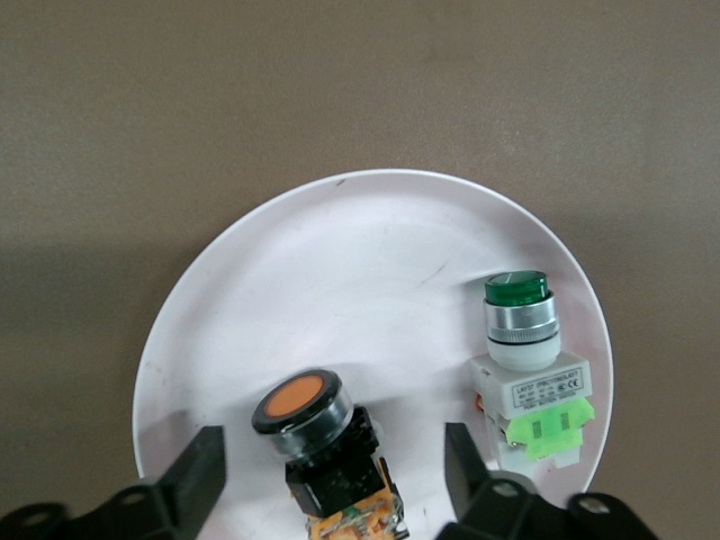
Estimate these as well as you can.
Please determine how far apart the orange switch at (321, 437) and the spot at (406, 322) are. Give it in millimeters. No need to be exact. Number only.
56
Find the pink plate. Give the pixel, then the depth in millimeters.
(339, 259), 168 millimetres
